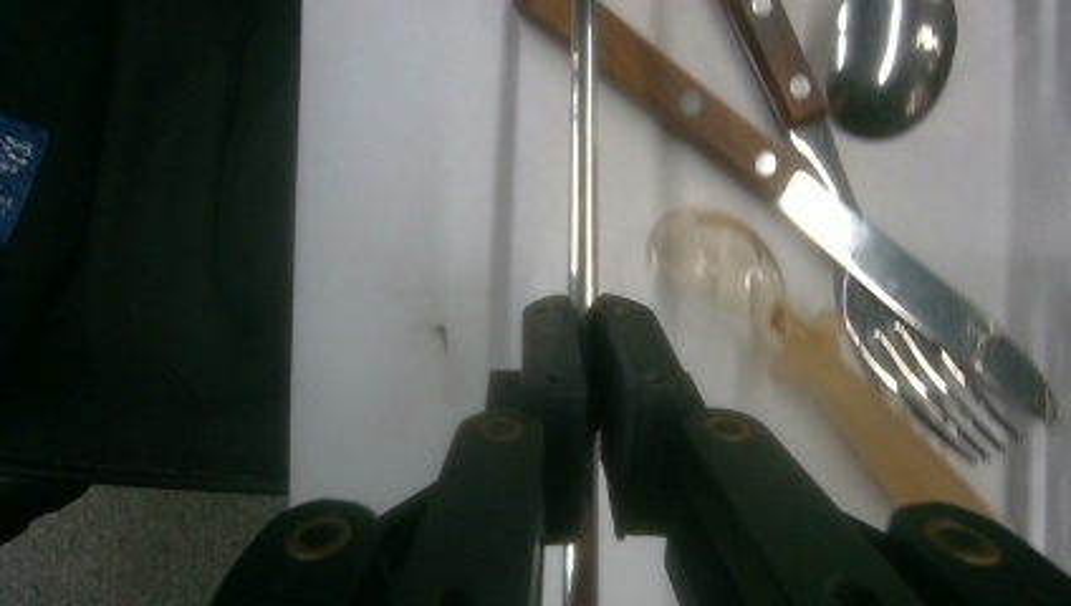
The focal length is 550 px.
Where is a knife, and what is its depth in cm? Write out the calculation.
Position in the image: (761, 160)
Endpoints: (809, 236), (839, 199)
Size in the image = √((839 − 809)² + (236 − 199)²) = 48 px
True size ≈ 1.3 cm
Depth = focal length × true size ÷ size in the image = 550 × 1.3 ÷ 48 = 14.9 cm
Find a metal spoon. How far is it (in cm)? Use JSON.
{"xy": [895, 46], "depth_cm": 15.8}
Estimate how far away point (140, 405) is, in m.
0.282
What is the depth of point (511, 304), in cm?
16.7
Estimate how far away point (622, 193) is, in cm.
16.8
